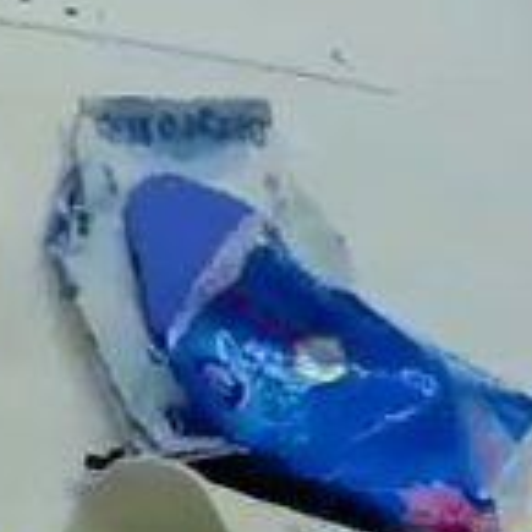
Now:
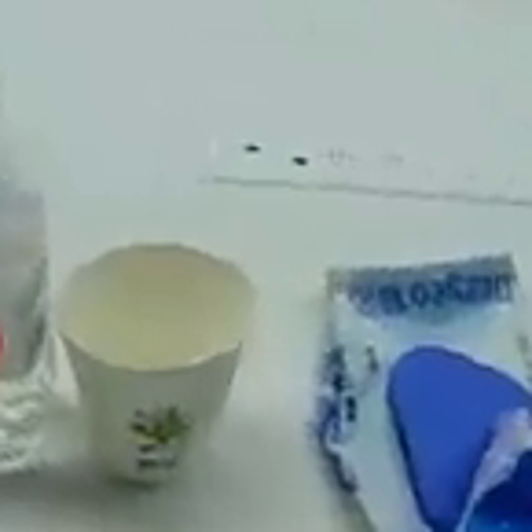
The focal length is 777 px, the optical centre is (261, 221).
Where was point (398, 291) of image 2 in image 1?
[146, 122]
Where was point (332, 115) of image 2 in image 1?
out of view
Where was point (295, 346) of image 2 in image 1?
[38, 175]
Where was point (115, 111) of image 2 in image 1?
out of view
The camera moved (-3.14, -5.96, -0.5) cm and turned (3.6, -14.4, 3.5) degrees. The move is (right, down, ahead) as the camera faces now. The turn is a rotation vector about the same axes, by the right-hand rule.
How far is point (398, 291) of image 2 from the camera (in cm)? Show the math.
In image 1: (146, 122)
Lens distortion: small
Corrected for the turn = (146, 122) rotated by (-3.6, 14.4, -3.5) degrees = (338, 173)
Parallax in y = 173 - 291 = -118 px
Pixels from centre = 173 - 221 = -48 px
Depth = (focal length × move down - pixels from centre × move ahead) / parallax = (777 × (-5.96) - (-48) × (-0.5)) / (-118) = (-4630.92 - 24) / (-118) = -4654.92 / (-118) = 39.4 cm
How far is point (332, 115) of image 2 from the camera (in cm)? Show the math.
In image 1: out of view, so can't triangulate
Depth by eye ≈ 57.6 cm
